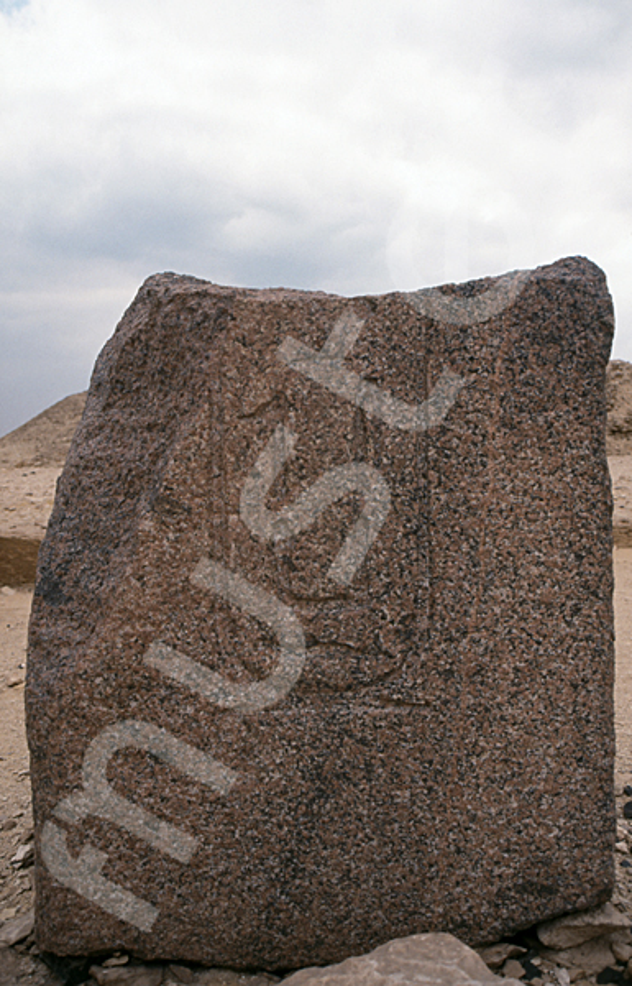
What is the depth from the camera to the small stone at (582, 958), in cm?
179.9
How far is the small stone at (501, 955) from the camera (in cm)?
180.2
